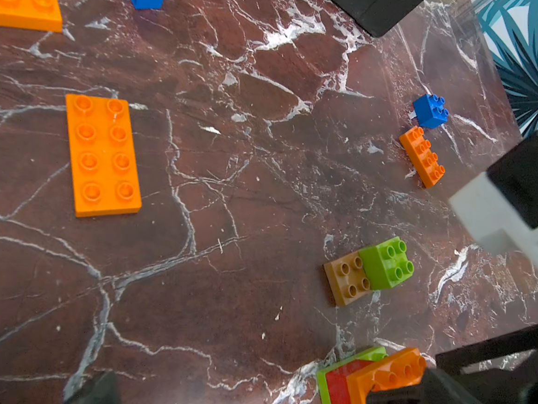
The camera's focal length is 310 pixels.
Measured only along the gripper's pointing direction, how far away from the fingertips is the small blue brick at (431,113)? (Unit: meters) I'd say 0.324m.
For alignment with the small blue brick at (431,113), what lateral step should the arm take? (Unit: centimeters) Looks like 20.0cm to the right.
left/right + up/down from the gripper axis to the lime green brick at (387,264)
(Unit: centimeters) Move the gripper 9.3cm to the right and 5.8cm down.
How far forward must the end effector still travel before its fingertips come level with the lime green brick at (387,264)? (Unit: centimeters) 13.4cm or so.
